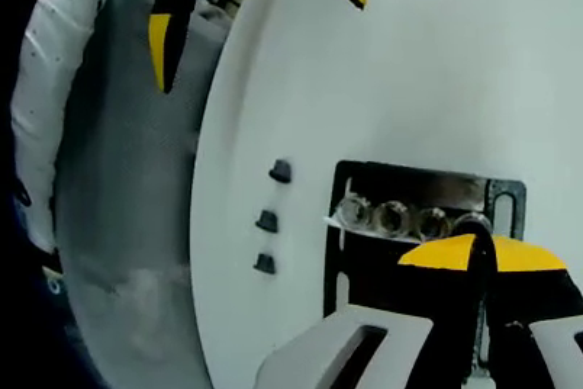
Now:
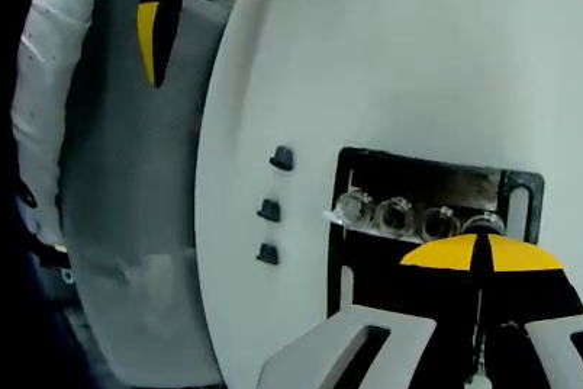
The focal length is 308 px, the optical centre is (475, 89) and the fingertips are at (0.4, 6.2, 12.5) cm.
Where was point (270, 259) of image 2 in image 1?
[267, 268]
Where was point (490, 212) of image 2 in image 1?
[478, 212]
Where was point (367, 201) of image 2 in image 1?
[365, 204]
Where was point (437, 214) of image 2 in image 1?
[430, 214]
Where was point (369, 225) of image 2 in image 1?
[366, 227]
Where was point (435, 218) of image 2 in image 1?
[428, 218]
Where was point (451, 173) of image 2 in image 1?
[439, 178]
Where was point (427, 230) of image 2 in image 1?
[421, 230]
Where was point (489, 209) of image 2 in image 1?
[476, 210]
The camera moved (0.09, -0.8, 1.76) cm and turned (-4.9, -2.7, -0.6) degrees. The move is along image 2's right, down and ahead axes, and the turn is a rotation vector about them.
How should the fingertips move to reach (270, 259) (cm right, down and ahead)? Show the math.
Same point in image 1: (267, 268)
Lens distortion: too large to triangulate
Estimated depth ≈ 17.0 cm
Right of the camera ≈ -15.7 cm
Down from the camera ≈ 12.9 cm
From the fingertips = (right, down, depth) − fingertips = (-15.7, 12.9, 17.0) − (0.4, 6.2, 12.5) = (-16.1, 6.7, 4.5) cm
If I closed now, would that point be between the fingertips? no
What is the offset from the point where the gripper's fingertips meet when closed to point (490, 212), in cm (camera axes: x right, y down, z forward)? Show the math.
Same point in image 1: (478, 212)
Lens distortion: small
Without the rotation = (478, 212) rotated by (4.9, 2.7, 0.6) degrees = (491, 183)
Shift in y = 183 − 212 = -29 px
Pixels from centre = 183 − 89 = 94 px
Depth = (focal length × move down − pixels from centre × move ahead) ÷ shift = (308 × (-0.8) − 94 × 1.76) ÷ (-29) = (-246.4 − 165.44) ÷ (-29) = -411.84 ÷ (-29) = 14.2 cm
Right of the camera ≈ 0.7 cm
Down from the camera ≈ 6.0 cm
From the fingertips = (right, down, depth) − fingertips = (0.7, 6.0, 14.2) − (0.4, 6.2, 12.5) = (0.3, -0.2, 1.7) cm
If I closed now, would that point be between the fingertips? no
